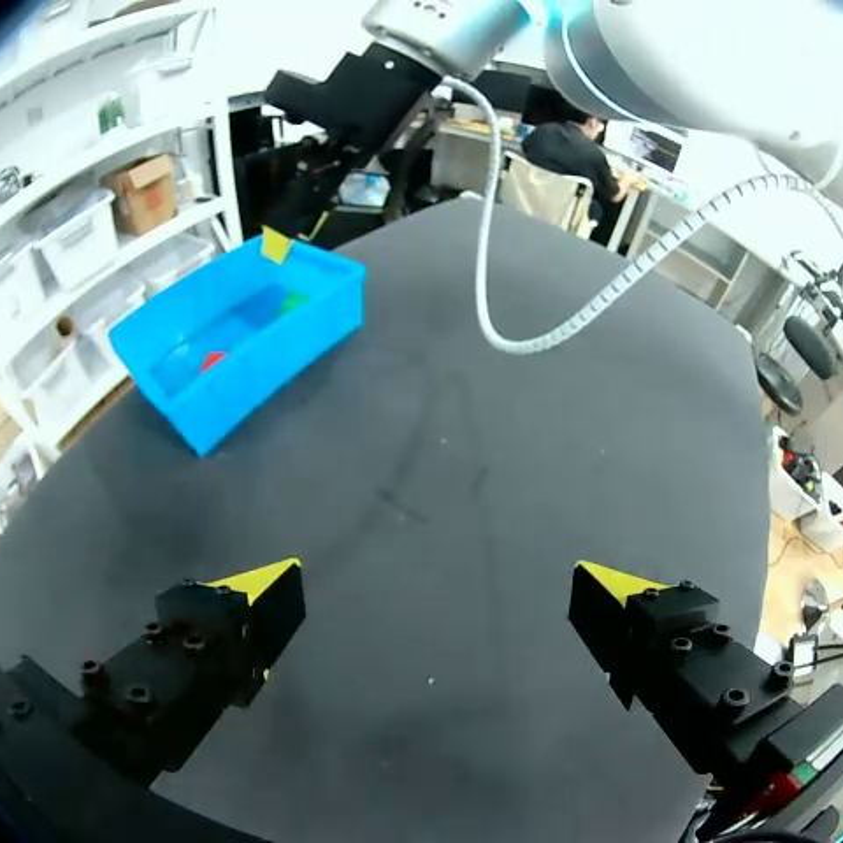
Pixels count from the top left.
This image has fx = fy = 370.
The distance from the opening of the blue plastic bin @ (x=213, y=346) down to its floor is 6.9 centimeters.
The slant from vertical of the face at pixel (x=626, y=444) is 90 degrees.
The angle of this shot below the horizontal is 52 degrees.
